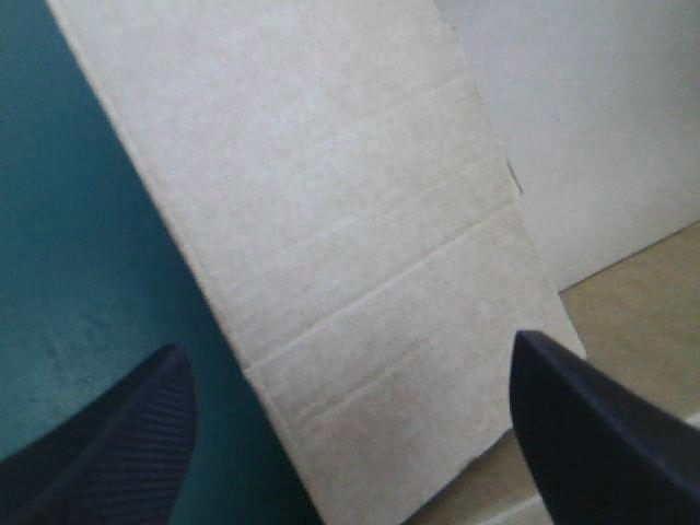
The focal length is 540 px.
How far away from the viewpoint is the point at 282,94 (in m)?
0.141

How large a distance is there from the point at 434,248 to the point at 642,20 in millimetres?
182

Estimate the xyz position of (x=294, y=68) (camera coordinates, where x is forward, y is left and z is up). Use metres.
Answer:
(0.143, 0.013, 0.044)

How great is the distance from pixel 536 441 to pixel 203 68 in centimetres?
11.1

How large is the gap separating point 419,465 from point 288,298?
6.4 centimetres

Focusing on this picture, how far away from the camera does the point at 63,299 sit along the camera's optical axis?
23.6 centimetres

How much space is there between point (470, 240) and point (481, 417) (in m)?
0.054

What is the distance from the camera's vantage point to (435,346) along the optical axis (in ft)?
0.524

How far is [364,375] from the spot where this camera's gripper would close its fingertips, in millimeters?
29

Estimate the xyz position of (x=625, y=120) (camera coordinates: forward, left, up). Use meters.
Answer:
(0.260, -0.133, 0.055)

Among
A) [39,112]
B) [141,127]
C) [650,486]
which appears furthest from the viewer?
[39,112]

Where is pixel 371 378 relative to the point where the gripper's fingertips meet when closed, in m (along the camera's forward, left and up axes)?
(0.029, -0.005, -0.008)

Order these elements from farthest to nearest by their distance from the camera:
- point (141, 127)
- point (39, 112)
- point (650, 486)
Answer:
point (39, 112), point (141, 127), point (650, 486)

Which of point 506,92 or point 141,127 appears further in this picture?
point 506,92

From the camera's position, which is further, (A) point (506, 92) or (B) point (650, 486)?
(A) point (506, 92)

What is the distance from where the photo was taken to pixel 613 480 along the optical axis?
79mm

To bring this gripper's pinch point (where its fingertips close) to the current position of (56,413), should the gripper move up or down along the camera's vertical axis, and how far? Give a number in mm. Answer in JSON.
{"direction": "down", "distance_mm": 47}

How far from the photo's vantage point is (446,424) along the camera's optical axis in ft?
0.527

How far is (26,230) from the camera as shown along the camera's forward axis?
0.232 meters

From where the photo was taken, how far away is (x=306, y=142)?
14.3 centimetres

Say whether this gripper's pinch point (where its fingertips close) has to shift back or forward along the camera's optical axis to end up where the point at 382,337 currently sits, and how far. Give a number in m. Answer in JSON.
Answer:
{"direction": "forward", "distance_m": 0.031}

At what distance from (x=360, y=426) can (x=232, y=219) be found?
66 mm

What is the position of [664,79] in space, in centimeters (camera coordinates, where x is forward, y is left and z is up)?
(26.1, -15.2, 7.5)

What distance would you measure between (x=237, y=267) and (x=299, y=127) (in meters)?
0.040

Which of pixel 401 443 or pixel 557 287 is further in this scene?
pixel 557 287

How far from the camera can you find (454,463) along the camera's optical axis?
16.2cm

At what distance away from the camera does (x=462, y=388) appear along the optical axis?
164 mm
